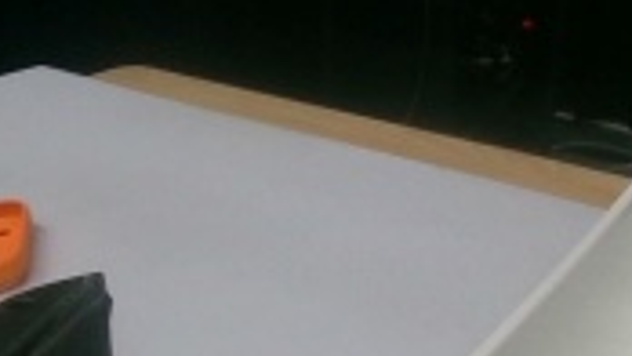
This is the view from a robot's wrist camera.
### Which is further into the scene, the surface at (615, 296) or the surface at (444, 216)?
the surface at (444, 216)

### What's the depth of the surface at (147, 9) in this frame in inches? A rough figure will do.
64 inches

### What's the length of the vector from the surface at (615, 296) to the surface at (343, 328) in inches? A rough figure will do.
5 inches

